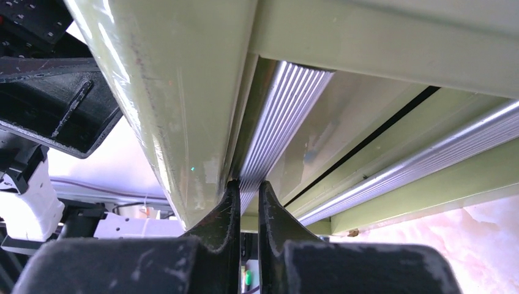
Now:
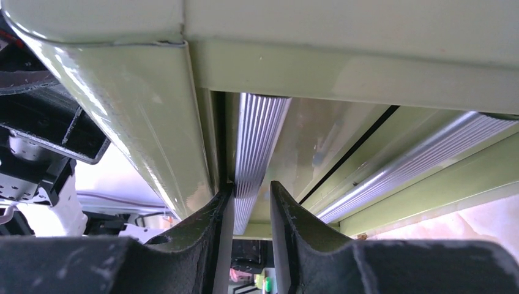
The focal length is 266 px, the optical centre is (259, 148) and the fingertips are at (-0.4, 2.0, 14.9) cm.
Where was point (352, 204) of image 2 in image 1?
[358, 197]
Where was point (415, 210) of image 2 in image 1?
[412, 207]
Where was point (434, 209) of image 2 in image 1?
[434, 206]
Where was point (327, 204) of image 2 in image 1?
[329, 197]
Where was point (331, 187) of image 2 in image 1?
[336, 180]
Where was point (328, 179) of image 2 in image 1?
[333, 173]
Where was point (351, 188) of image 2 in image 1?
[360, 182]
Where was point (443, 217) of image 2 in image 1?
[446, 213]
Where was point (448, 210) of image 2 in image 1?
[452, 207]
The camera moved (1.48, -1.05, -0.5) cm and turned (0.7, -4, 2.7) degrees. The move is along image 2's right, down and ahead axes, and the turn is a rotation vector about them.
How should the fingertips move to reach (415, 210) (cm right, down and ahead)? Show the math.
In image 1: (412, 207)
Lens distortion: small
Without the rotation = (412, 207) rotated by (-0.7, 4, -2.7) degrees = (441, 205)
Shift in x = 441 - 415 = 26 px
Pixels from centre = 441 - 259 = 182 px
Depth = (focal length * move right - pixels from centre * move ahead) / shift = (266 * 1.48 - 182 * (-0.5)) / 26 = (393.68 - (-91)) / 26 = 484.68 / 26 = 18.6 cm
Right of the camera = (x - centre x) * depth / focal length = (415 - 259) * 18.6 / 266 = 10.9 cm
Down from the camera = (y - centre y) * depth / focal length = (210 - 148) * 18.6 / 266 = 4.3 cm
From the fingertips = (right, down, depth) - fingertips = (10.9, 4.3, 18.6) - (-0.4, 2.0, 14.9) = (11.3, 2.3, 3.7) cm
Between the fingers? no
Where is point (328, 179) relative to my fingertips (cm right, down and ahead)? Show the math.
In image 1: (333, 173)
Lens distortion: small
Without the rotation = (333, 173) rotated by (-0.7, 4, -2.7) degrees = (355, 173)
Shift in x = 355 - 328 = 27 px
Pixels from centre = 355 - 259 = 96 px
Depth = (focal length * move right - pixels from centre * move ahead) / shift = (266 * 1.48 - 96 * (-0.5)) / 27 = (393.68 - (-48)) / 27 = 441.68 / 27 = 16.4 cm
Right of the camera = (x - centre x) * depth / focal length = (328 - 259) * 16.4 / 266 = 4.3 cm
Down from the camera = (y - centre y) * depth / focal length = (179 - 148) * 16.4 / 266 = 1.9 cm
From the fingertips = (right, down, depth) - fingertips = (4.3, 1.9, 16.4) - (-0.4, 2.0, 14.9) = (4.7, -0.1, 1.5) cm
Between the fingers? maybe
